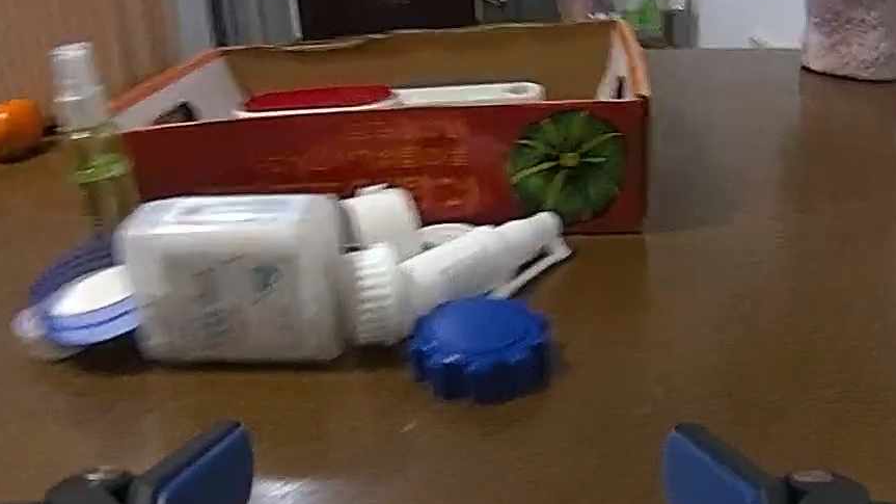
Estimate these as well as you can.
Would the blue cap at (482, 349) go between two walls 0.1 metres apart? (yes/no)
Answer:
Yes.
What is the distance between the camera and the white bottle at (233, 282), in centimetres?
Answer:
That's 27.8 centimetres.
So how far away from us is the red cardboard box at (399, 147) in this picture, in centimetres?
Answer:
37.2 centimetres or so.
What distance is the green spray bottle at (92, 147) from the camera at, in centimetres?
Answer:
I'd estimate 34.2 centimetres.
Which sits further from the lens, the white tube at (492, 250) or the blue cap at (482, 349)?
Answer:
Looks like the white tube.
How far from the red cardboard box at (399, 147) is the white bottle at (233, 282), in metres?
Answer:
About 0.125 metres.
